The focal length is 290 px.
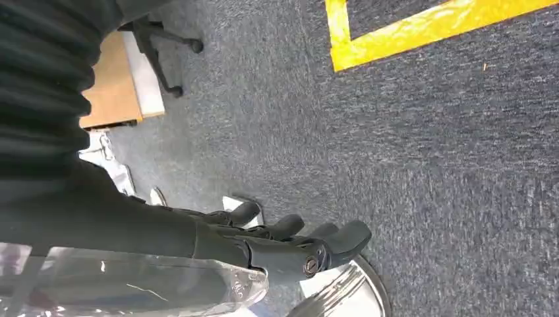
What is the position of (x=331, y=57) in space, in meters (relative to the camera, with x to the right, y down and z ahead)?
(0.134, -0.267, 0.741)

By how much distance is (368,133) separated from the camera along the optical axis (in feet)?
2.33

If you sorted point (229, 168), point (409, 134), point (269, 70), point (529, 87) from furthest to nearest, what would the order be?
point (229, 168) > point (269, 70) > point (409, 134) > point (529, 87)

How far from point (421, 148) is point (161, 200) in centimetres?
211.3

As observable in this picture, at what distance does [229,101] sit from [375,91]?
667 mm

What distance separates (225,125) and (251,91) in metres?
0.26

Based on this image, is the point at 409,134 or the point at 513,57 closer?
the point at 513,57

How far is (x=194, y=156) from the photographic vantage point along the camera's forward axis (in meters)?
1.58

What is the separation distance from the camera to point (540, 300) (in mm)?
522

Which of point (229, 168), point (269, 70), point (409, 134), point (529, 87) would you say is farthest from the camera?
point (229, 168)

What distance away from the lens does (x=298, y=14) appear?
787 millimetres

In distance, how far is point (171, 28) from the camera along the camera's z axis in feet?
4.69

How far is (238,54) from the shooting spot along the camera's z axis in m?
1.05

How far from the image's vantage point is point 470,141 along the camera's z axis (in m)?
0.54

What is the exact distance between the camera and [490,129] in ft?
1.69

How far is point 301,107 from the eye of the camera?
2.836 ft

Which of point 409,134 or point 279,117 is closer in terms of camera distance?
point 409,134

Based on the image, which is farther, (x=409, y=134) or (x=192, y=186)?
(x=192, y=186)

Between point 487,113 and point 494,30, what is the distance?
0.14 metres

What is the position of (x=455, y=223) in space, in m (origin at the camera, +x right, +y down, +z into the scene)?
(0.373, 0.134, 0.602)

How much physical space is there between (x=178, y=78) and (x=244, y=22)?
0.67m

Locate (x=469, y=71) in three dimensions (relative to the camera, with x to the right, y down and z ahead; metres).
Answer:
(0.349, -0.163, 0.520)

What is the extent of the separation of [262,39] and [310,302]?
0.82m
